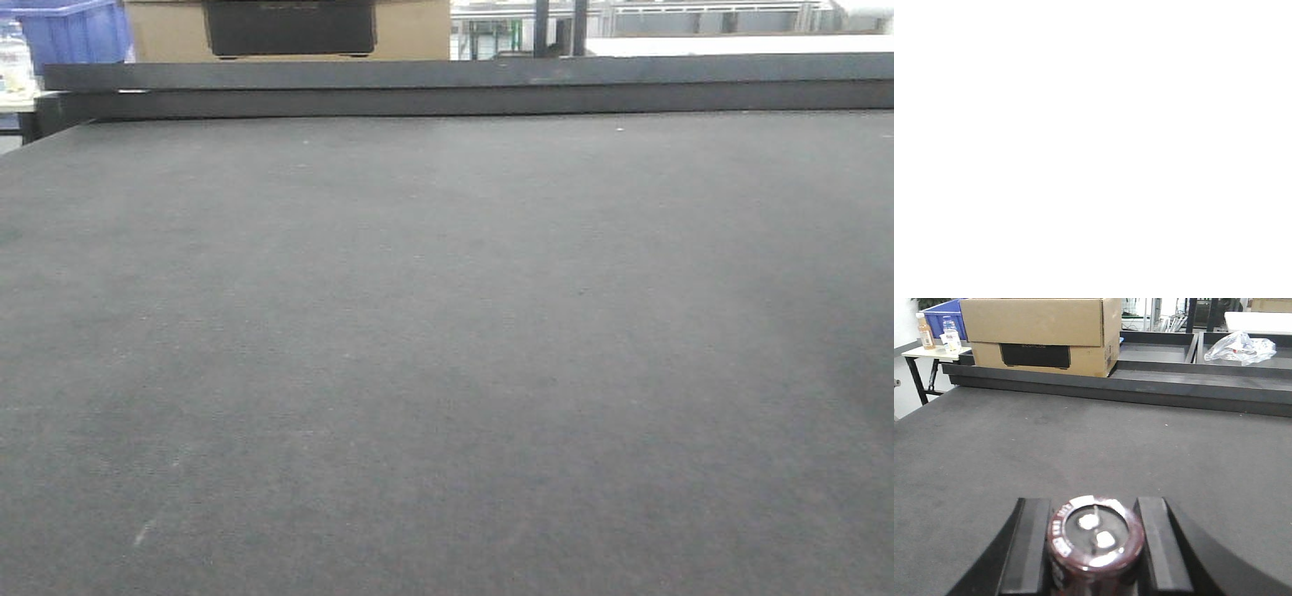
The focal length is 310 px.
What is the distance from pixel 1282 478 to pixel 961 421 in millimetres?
825

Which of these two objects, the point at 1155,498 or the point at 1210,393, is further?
the point at 1210,393

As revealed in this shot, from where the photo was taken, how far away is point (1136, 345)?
1470 mm

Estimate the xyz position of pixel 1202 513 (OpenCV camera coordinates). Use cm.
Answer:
(20.4, 14.2, 57.2)

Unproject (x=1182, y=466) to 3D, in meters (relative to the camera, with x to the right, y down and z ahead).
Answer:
(0.205, 0.065, 0.693)

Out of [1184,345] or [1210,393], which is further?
[1184,345]

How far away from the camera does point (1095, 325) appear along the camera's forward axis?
35.35 inches

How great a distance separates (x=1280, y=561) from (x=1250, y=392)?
51.3 centimetres

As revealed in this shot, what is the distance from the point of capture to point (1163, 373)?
1.119m

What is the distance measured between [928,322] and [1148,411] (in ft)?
4.864

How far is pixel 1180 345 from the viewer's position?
1.413 meters

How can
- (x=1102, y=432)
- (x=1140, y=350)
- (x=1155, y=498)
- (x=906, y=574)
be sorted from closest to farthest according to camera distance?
1. (x=1155, y=498)
2. (x=906, y=574)
3. (x=1102, y=432)
4. (x=1140, y=350)

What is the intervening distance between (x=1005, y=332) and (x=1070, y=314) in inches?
9.62

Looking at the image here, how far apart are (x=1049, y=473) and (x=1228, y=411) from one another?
0.558 m

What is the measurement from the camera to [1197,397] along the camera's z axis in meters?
0.892

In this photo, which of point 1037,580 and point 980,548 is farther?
point 980,548

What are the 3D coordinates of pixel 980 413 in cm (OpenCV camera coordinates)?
(-33.4, -7.1, 93.1)

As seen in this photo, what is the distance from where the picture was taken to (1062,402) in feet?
3.215

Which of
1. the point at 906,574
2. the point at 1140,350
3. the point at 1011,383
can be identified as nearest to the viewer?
the point at 906,574

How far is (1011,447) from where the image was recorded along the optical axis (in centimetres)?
76.7

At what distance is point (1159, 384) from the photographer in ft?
2.925

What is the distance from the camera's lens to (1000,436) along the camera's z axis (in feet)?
2.679

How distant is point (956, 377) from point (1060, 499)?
0.751 m
